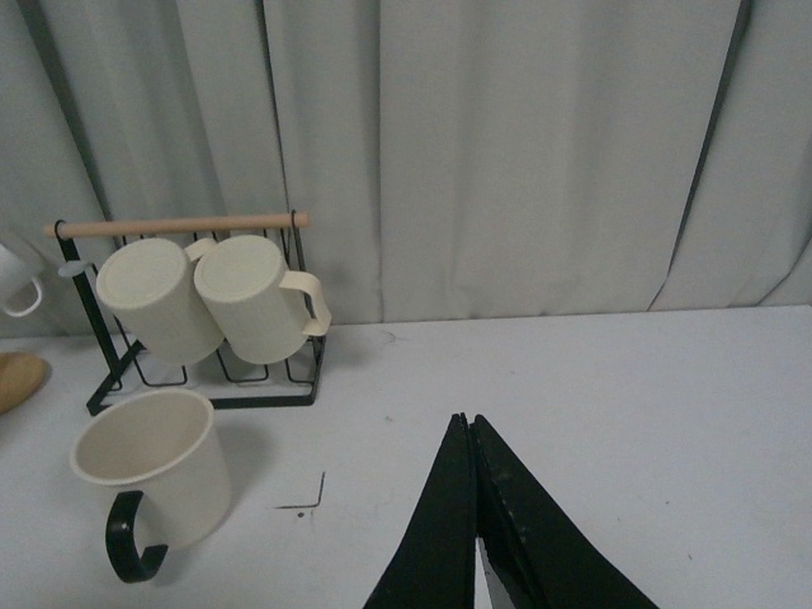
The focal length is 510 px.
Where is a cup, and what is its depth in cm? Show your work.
Pixel: (150, 453)
Edges: (126, 399), (187, 546)
Size in pixels = √((187 − 126)² + (546 − 399)²) = 159 px
True size ≈ 11.8 cm
Distance from the camera = focal length × true size / size in pixels = 510 × 11.8 / 159 = 37.8 cm
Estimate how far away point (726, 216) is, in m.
0.55
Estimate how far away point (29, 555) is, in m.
0.37
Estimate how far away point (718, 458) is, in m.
0.43
